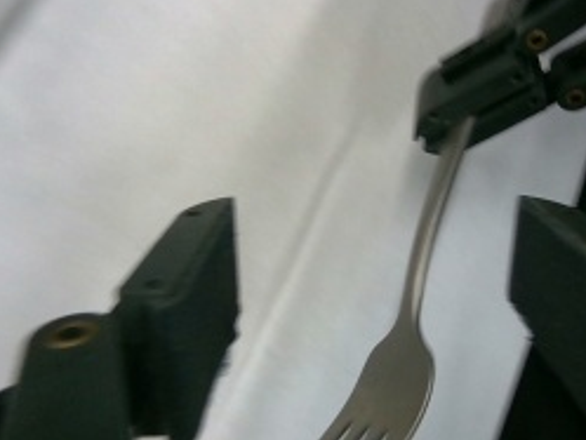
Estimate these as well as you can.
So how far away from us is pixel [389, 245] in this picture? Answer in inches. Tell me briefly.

It's about 7.6 inches away.

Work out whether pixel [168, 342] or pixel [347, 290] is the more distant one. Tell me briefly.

Pixel [347, 290] is deeper.

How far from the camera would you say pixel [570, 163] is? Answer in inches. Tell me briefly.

Pixel [570, 163] sits about 8.1 inches away.

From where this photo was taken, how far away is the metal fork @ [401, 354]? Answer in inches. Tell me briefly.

7.2 inches.

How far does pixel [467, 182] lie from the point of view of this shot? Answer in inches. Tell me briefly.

It's about 7.9 inches away.

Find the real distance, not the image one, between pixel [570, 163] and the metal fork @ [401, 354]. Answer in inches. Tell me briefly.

It comes to 4.3 inches.

